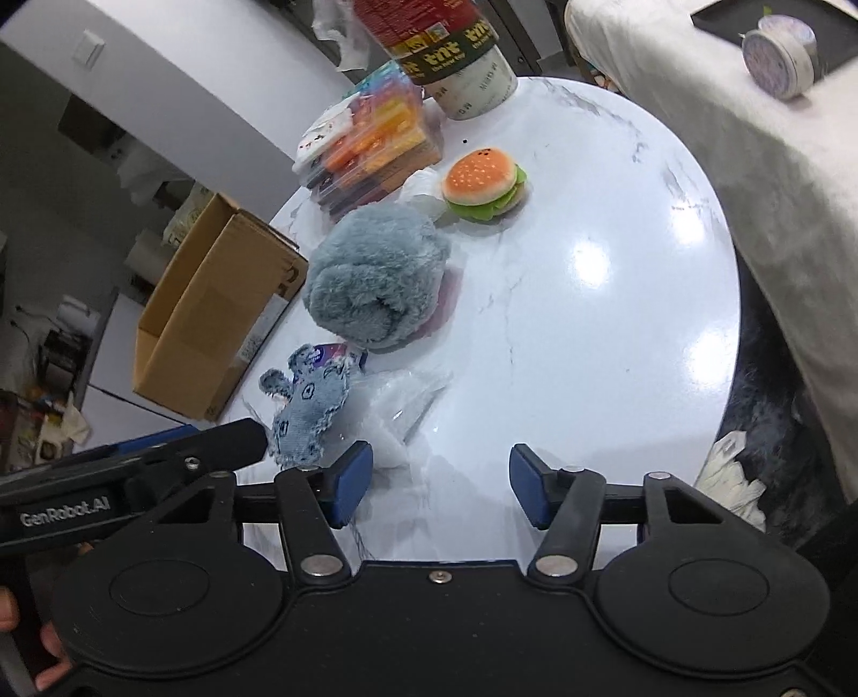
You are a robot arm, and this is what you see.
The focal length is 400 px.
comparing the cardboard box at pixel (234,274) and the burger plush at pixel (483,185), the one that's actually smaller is the burger plush.
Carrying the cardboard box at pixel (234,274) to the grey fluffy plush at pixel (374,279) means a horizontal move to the right in the frame.
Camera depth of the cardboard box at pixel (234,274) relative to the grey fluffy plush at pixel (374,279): farther.
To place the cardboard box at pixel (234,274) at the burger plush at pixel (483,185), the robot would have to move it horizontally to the right in the image.
